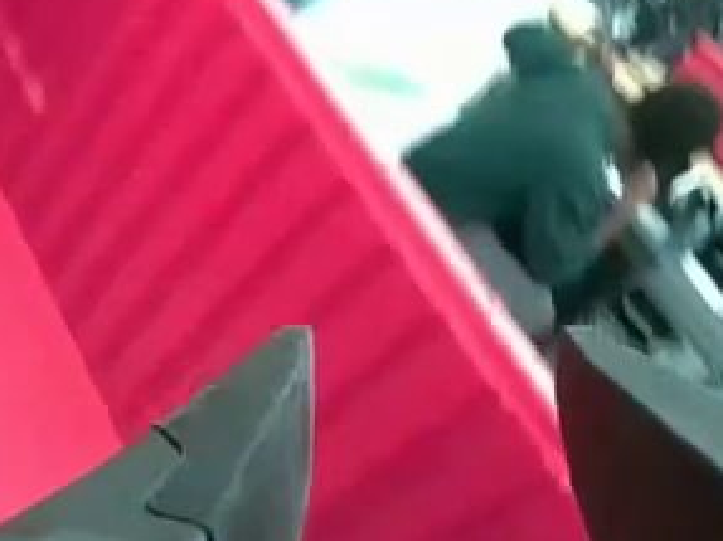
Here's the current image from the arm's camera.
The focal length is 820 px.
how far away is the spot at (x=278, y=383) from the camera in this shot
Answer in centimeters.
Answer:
Approx. 9 cm.
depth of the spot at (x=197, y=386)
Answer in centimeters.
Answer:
Approx. 36 cm.
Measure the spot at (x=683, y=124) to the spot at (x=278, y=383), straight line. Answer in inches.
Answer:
Approx. 86 in.
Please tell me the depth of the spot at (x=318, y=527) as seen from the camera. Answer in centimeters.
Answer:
Approx. 32 cm.
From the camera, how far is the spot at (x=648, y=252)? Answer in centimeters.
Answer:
Approx. 219 cm.
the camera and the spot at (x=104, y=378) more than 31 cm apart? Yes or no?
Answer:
Yes.
